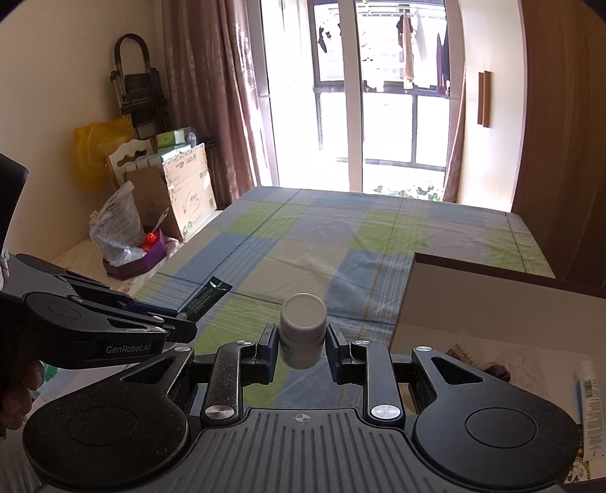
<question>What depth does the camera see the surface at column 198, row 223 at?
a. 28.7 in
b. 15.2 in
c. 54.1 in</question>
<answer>c</answer>
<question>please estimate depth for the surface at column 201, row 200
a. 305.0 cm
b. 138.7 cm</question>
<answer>b</answer>
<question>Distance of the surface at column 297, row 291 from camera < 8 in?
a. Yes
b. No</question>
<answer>b</answer>
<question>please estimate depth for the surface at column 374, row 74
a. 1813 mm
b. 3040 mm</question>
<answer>a</answer>
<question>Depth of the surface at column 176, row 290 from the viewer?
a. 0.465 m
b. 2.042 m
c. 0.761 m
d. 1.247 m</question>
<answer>a</answer>
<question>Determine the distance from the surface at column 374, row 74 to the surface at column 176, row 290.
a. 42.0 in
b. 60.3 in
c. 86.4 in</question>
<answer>c</answer>
